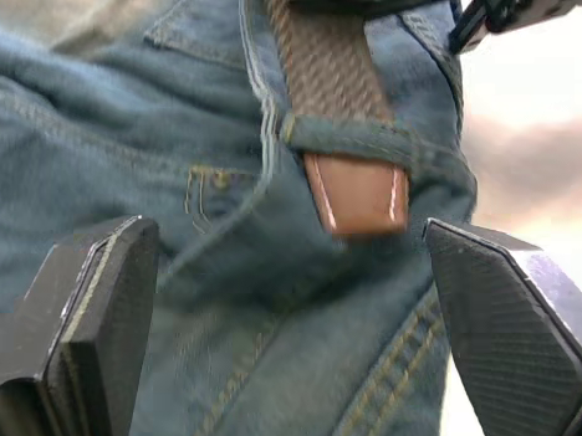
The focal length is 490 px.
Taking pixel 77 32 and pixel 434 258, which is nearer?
pixel 434 258

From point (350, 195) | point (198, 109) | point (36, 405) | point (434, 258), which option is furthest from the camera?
point (198, 109)

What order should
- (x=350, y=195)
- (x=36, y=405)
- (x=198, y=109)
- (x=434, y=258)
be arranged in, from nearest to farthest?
1. (x=36, y=405)
2. (x=434, y=258)
3. (x=350, y=195)
4. (x=198, y=109)

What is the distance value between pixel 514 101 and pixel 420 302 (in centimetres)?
13.0

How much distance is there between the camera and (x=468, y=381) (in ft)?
0.29

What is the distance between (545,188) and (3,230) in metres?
0.24

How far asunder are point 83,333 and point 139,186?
16.4 cm

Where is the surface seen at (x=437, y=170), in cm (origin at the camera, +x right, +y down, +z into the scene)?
(5.2, -1.7, 17.9)

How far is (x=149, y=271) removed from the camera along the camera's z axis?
90 millimetres

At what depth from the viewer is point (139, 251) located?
0.270 feet

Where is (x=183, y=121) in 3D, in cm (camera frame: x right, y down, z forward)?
(-5.4, -4.8, 24.0)

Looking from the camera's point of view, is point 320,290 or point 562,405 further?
point 320,290

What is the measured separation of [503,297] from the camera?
0.253 ft

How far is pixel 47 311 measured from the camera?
62 mm

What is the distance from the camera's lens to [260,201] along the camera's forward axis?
0.16 m

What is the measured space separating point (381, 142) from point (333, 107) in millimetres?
20

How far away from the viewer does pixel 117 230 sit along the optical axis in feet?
0.27

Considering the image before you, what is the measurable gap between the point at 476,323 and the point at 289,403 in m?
0.10

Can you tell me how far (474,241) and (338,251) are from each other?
0.272 feet

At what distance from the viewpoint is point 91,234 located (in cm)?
7.9

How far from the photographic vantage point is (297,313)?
0.601ft

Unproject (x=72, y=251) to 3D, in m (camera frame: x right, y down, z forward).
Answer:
(-0.034, 0.005, 0.073)

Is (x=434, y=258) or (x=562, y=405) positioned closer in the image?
(x=562, y=405)
